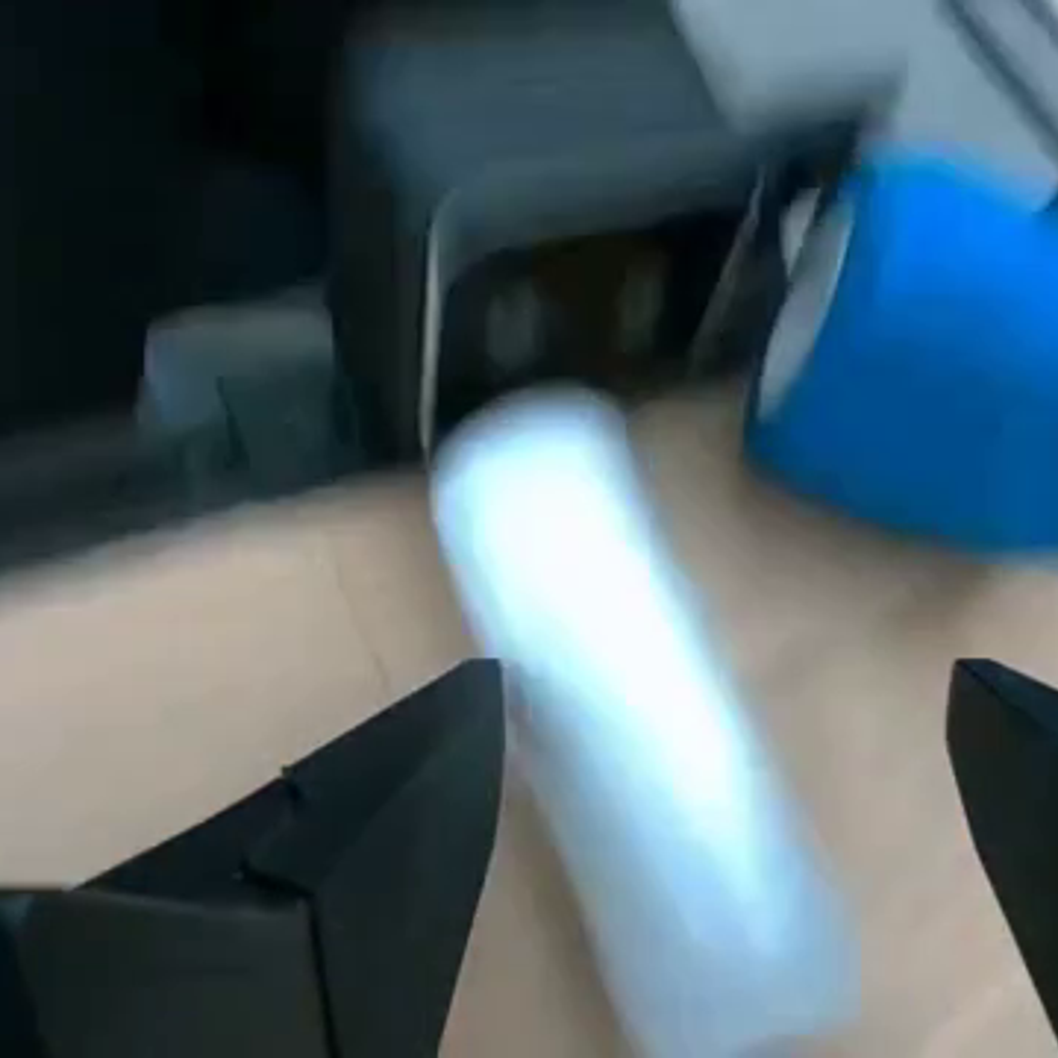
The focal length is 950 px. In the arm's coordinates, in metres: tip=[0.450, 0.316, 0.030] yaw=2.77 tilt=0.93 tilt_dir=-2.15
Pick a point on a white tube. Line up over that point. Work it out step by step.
White tube: pixel (621, 715)
Going straight down, the gripper lands at: (712, 705)
Offset right in the picture ≈ -0.011 m
Offset up in the picture ≈ -0.002 m
Picture right, in the arm's axes = (cos(yaw), sin(yaw)) = (cos(2.77), sin(2.77)) = (-0.932, 0.363)
Picture up, in the arm's axes = (-sin(yaw), cos(yaw)) = (-0.363, -0.932)
Move = offset right × picture right + offset up × picture up = -0.011 × (-0.932, 0.363) + (-0.002) × (-0.363, -0.932) = (0.011, -0.002) m
New position = tip + move = (0.450, 0.316) + (0.011, -0.002) = (0.461, 0.314) m
Distance to move = √(0.011² + (-0.002)²) = 0.011 m
Lined up before the move (within 0.02 m)? 0.011 < 0.02, so yes
